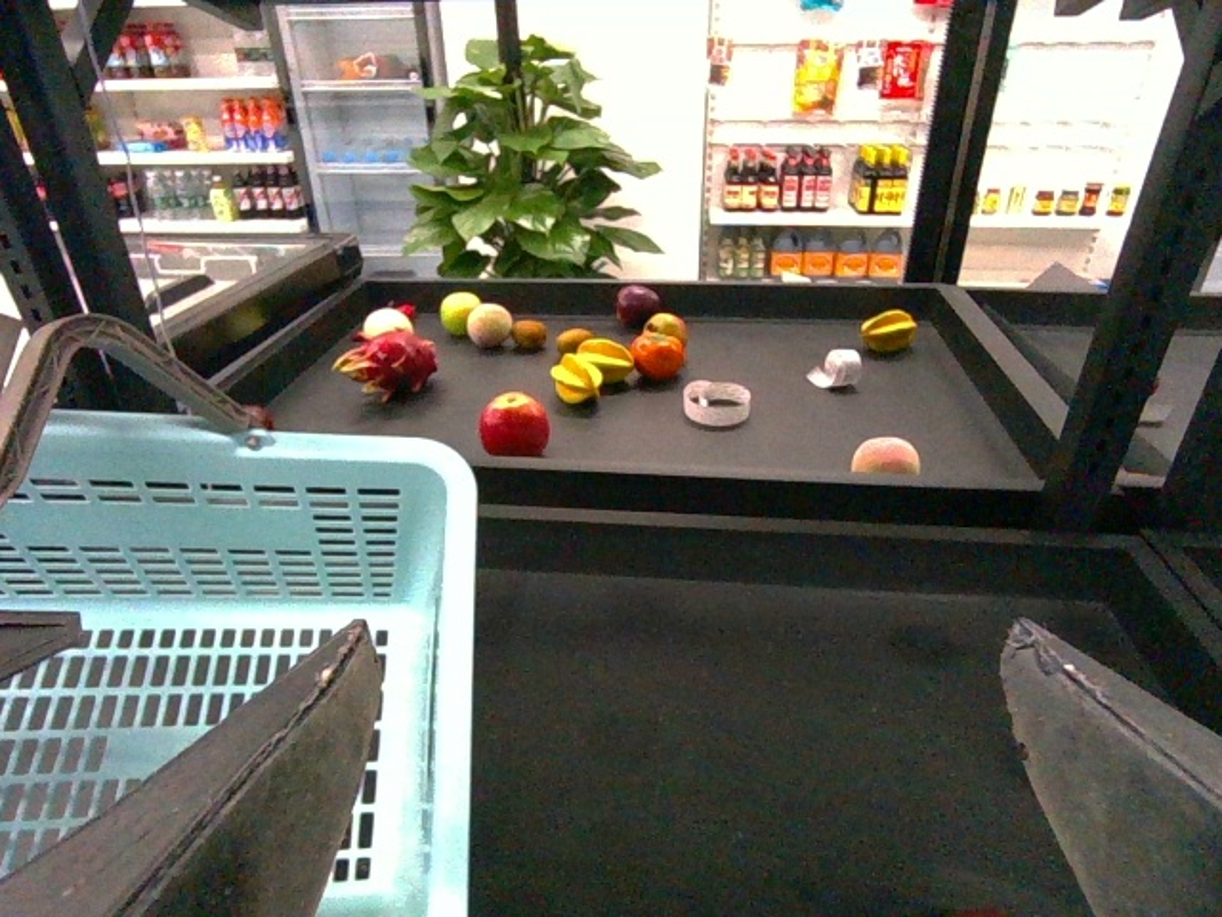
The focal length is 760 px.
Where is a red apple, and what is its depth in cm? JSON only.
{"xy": [510, 423], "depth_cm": 98.3}
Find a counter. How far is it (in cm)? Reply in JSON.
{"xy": [955, 411], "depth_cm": 111.1}
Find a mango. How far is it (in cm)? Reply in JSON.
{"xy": [459, 310], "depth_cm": 136.0}
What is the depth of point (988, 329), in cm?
123.4
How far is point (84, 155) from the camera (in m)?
0.709
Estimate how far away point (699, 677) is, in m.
0.673
